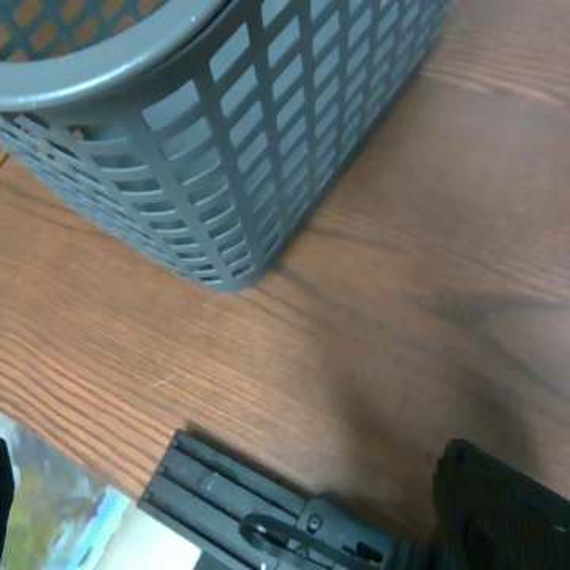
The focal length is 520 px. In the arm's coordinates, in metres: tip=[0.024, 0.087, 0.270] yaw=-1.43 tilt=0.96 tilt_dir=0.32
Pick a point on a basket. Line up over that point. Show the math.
Basket: at (189, 110)
Where the gripper would land: (314, 527)
Gap right in the picture ~ -0.025 m
Gap up in the picture ~ 0.148 m
Picture right, in the arm's axes = (cos(yaw), sin(yaw)) = (cos(-1.43), sin(-1.43)) = (0.140, -0.990)
Picture up, in the arm's axes = (-sin(yaw), cos(yaw)) = (0.990, 0.140)
Move = gap right * picture right + gap up * picture up = -0.025 * (0.140, -0.990) + 0.148 * (0.990, 0.140) = (0.143, 0.045) m
New position = tip + move = (0.024, 0.087) + (0.143, 0.045) = (0.167, 0.132) m
Distance to move = sqrt(0.143**2 + 0.045**2) = 0.150 m
Lined up to begin with (within 0.02 m)? 0.150 >= 0.02, so no
